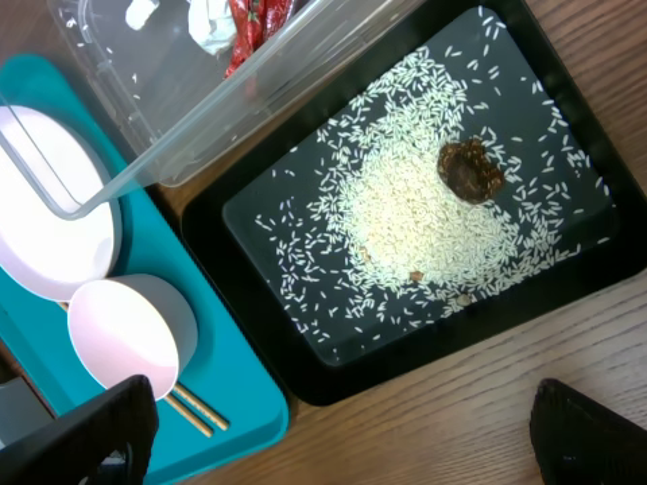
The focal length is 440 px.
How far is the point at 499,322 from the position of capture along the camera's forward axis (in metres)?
0.280

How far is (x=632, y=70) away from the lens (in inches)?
9.23

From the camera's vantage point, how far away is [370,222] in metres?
0.315

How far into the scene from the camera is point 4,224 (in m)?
0.455

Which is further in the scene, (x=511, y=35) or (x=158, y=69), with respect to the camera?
(x=158, y=69)

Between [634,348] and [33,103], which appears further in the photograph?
[33,103]

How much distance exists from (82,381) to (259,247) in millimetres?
306

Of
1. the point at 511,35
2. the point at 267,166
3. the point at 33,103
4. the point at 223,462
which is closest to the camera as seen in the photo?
the point at 511,35

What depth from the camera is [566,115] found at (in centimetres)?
25.1

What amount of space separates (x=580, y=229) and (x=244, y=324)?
0.803ft

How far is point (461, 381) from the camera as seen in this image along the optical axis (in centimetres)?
33.2

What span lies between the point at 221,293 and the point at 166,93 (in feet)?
0.527

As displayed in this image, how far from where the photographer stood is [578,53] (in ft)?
0.792

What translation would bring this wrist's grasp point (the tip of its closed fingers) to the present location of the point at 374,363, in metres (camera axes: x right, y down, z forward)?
(0.037, 0.061, 0.250)

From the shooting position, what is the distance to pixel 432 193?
29.0cm

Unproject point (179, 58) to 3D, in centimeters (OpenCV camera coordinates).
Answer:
(-10.7, -13.8, 33.0)

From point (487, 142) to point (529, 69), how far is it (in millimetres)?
47

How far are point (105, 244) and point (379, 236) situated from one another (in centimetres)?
26.6

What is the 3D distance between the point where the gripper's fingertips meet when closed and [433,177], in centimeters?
21.9

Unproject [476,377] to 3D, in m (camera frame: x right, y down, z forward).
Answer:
(0.116, 0.103, 0.326)

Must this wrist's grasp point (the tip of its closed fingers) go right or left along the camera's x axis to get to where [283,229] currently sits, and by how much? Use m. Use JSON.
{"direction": "left", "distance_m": 0.035}

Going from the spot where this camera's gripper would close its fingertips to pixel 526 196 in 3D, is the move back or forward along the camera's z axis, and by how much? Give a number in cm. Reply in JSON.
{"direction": "forward", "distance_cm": 17.7}

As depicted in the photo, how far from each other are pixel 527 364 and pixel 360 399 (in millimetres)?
140

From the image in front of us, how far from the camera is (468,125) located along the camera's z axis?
273 millimetres

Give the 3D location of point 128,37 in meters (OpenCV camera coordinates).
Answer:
(-0.150, -0.159, 0.341)

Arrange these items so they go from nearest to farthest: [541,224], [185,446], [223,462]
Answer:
[541,224]
[223,462]
[185,446]
